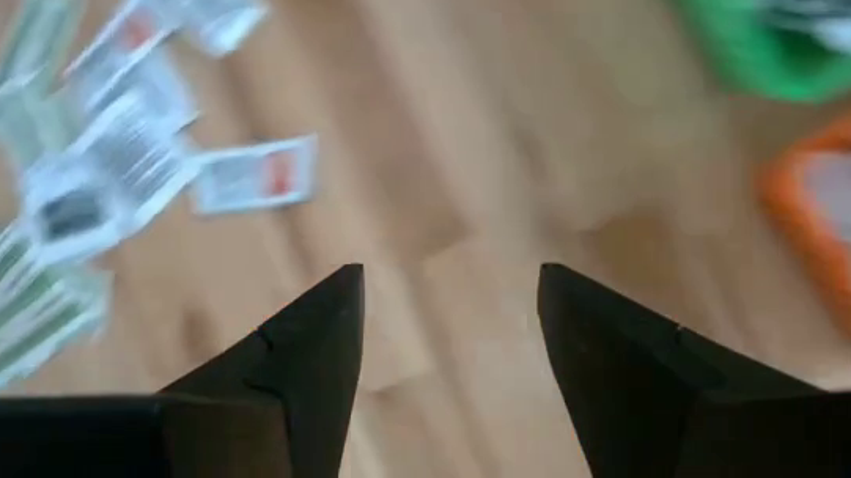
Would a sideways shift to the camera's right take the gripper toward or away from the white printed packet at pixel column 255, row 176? Away from
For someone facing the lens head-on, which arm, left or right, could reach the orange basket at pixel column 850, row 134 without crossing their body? Left
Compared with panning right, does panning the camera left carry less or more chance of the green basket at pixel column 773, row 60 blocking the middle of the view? Less
